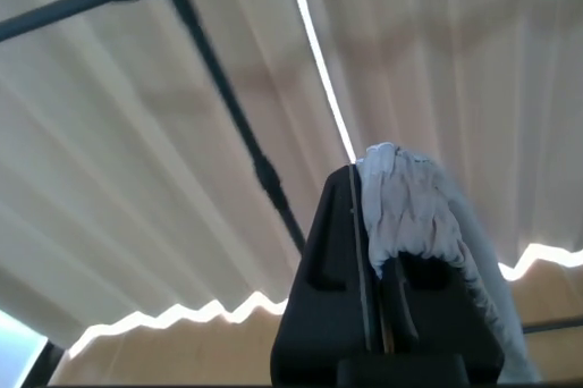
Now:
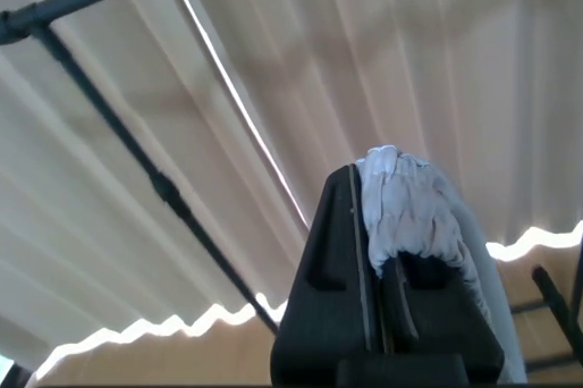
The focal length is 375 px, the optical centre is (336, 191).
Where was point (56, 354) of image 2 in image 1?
[88, 334]
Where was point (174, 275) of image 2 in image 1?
[220, 262]
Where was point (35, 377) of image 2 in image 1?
[68, 356]
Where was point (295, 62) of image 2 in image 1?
[395, 44]
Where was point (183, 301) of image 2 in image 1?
[226, 286]
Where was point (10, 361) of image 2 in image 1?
[44, 338]
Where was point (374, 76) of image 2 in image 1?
[476, 64]
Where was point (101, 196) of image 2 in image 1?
[160, 176]
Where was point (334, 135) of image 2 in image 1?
[419, 126]
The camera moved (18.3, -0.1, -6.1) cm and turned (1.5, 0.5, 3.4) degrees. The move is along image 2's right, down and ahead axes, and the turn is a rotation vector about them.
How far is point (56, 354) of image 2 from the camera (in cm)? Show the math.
Match in image 1: (88, 334)
Lens distortion: small
Without the rotation = (88, 334) rotated by (-1.5, -0.5, -3.4) degrees = (90, 361)
Shift in x = 90 − 56 = 34 px
Pixels from centre = 90 − 336 = -246 px
Depth = (focal length × move right − pixels from centre × move ahead) / shift = (375 × 18.3 − (-246) × (-6.1)) / 34 = (6862.5 − 1500.6) / 34 = 5361.9 / 34 = 157.7 cm
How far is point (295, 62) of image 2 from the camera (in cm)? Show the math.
Match in image 1: (395, 44)
Lens distortion: small
Without the rotation = (395, 44) rotated by (-1.5, -0.5, -3.4) degrees = (383, 52)
Shift in x = 383 − 295 = 88 px
Pixels from centre = 383 − 336 = 47 px
Depth = (focal length × move right − pixels from centre × move ahead) / shift = (375 × 18.3 − 47 × (-6.1)) / 88 = (6862.5 − (-286.7)) / 88 = 7149.2 / 88 = 81.2 cm
